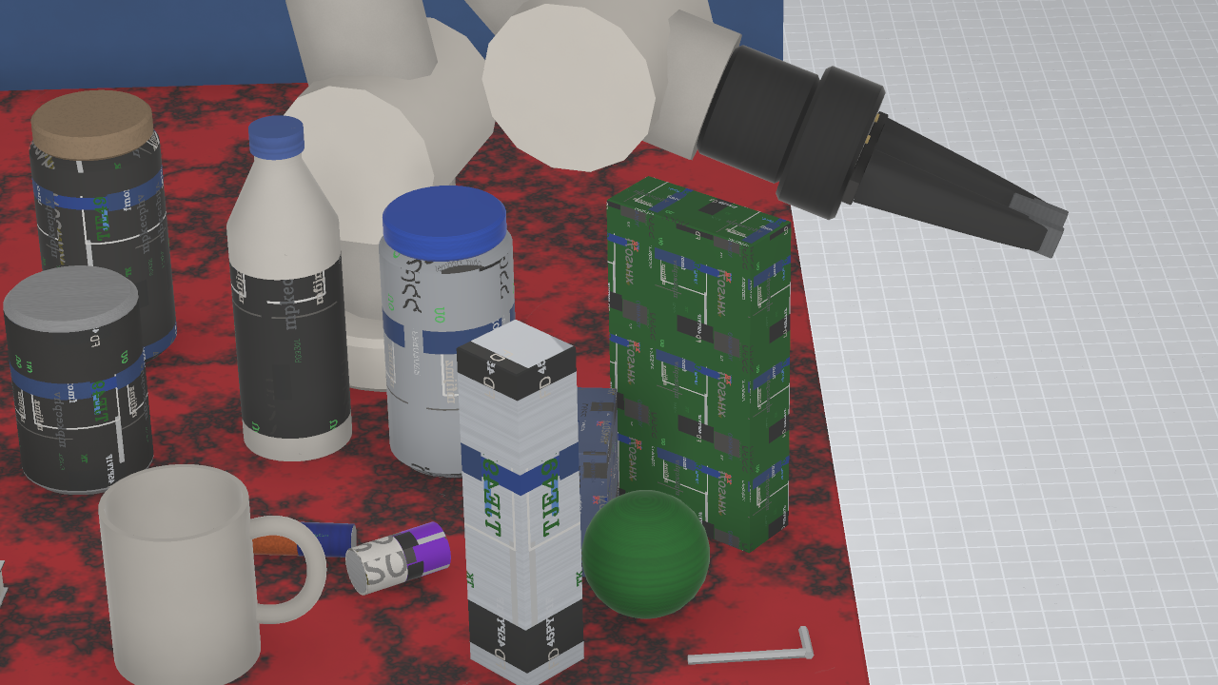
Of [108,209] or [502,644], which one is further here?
[108,209]

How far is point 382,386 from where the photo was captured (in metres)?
1.950

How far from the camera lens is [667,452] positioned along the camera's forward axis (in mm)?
1800

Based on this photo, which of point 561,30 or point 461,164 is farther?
point 461,164

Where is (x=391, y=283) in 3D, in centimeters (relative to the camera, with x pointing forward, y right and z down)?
(181.9, -11.9, -3.2)

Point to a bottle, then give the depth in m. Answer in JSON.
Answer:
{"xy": [288, 303], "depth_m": 1.838}

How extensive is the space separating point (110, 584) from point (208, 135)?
2.146ft

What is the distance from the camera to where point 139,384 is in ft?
6.068

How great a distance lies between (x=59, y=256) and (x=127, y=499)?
0.291m

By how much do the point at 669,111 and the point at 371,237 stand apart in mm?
207

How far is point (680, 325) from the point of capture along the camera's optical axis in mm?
1756

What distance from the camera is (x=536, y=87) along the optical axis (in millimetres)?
1812

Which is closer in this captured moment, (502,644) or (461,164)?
(502,644)

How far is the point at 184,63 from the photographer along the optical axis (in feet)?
7.679

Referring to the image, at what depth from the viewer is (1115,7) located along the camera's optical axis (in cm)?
437.6

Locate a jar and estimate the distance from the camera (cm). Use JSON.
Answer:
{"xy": [439, 311], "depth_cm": 181.1}

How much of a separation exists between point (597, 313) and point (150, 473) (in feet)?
1.352

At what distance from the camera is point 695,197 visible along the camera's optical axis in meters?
1.754

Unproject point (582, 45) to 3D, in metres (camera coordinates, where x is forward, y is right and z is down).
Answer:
(1.791, -0.014, -0.160)
